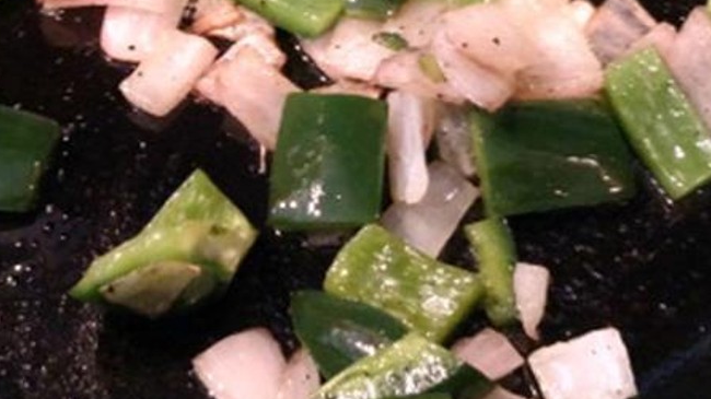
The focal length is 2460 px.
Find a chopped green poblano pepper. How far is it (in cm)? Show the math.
Position in the image: (174, 255)
Opposite edges: (78, 300), (242, 211)
Span in the image = √((242 - 78)² + (300 - 211)²) = 187 px
True span ≈ 3.1 cm
Depth = focal length · true span / span in the image = 2460 · 3.1 / 187 = 40.8 cm
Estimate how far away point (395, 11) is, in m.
0.443
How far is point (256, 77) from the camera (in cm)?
43.8
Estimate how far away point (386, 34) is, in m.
0.442
